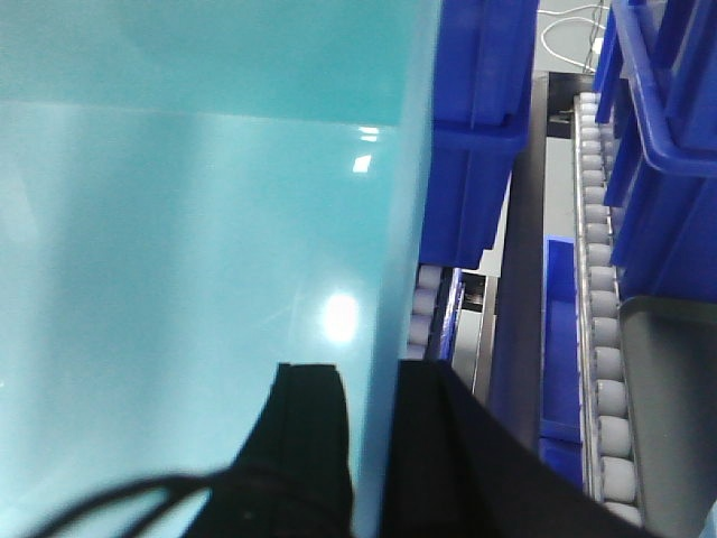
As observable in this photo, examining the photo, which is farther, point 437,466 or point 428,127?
point 428,127

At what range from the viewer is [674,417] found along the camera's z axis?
1.448 ft

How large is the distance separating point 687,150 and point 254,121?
0.332m

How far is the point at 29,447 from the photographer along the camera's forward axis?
0.229 metres

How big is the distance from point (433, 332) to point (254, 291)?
327mm

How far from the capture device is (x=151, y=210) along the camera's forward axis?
0.228 meters

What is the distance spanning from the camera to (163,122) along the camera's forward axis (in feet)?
0.820

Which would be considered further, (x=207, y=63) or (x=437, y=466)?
(x=207, y=63)

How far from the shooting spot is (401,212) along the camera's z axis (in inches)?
4.62

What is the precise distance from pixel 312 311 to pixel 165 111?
11.3 centimetres

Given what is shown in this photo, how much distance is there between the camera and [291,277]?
23.7cm

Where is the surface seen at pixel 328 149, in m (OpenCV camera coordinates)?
(-0.013, -0.046, 0.251)

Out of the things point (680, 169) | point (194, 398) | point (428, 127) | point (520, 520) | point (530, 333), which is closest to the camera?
point (520, 520)

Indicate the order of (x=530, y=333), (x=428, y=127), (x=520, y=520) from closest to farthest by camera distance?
(x=520, y=520) → (x=428, y=127) → (x=530, y=333)

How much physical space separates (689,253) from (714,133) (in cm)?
12.2

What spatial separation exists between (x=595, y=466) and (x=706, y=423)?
0.308 ft

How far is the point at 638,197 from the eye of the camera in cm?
48.7

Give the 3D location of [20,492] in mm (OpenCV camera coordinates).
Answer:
(-140, 100, 231)

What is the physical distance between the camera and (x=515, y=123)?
17.75 inches

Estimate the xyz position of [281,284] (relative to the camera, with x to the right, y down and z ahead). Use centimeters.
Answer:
(-3.3, 1.4, 23.7)

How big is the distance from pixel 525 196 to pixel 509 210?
3.4cm

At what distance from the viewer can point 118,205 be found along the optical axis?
0.750 ft

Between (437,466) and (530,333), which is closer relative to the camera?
(437,466)
